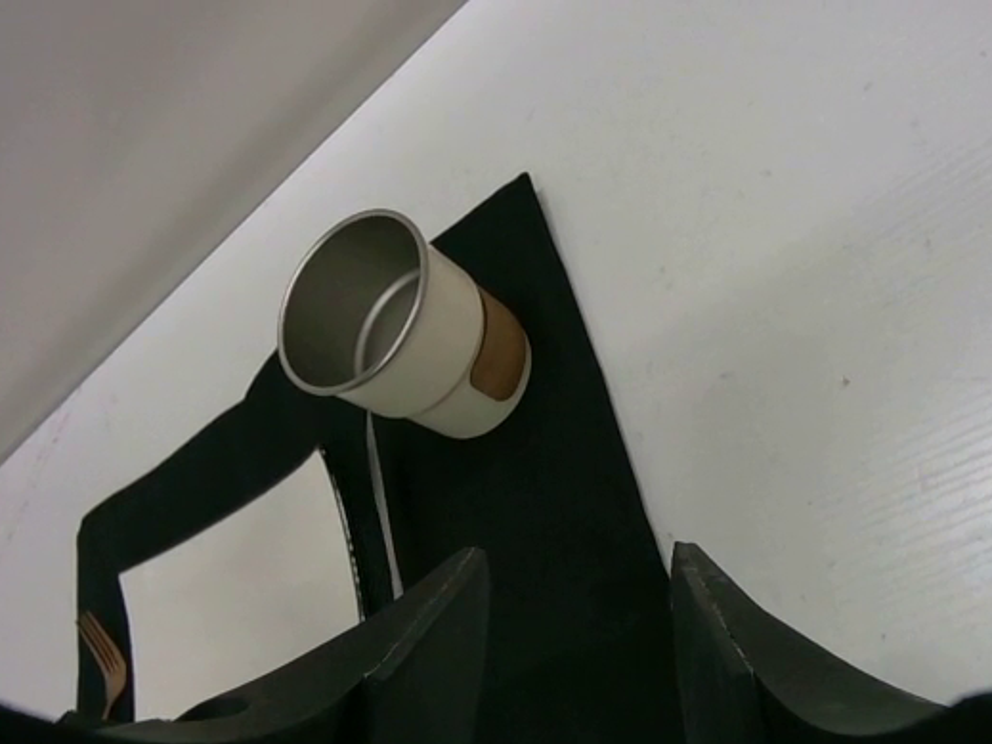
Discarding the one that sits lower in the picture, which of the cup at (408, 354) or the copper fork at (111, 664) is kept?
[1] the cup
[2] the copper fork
1
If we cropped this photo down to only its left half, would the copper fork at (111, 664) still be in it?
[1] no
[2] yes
2
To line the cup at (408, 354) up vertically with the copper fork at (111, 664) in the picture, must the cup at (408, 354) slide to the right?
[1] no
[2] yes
1
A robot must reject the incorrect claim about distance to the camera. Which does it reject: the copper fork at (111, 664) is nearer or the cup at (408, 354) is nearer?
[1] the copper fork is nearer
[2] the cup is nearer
1
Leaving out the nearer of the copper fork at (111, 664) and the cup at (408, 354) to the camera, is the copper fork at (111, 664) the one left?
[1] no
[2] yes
2
